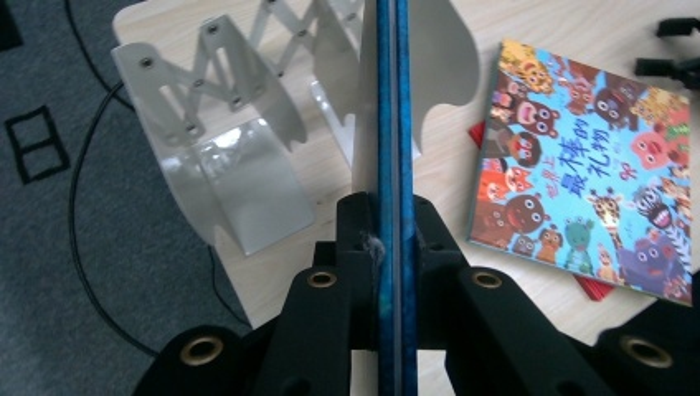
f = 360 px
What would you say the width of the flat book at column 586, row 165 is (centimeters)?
Approx. 26.0 centimeters
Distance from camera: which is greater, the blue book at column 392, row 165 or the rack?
The rack
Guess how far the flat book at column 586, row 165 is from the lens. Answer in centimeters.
Approx. 41.5 centimeters
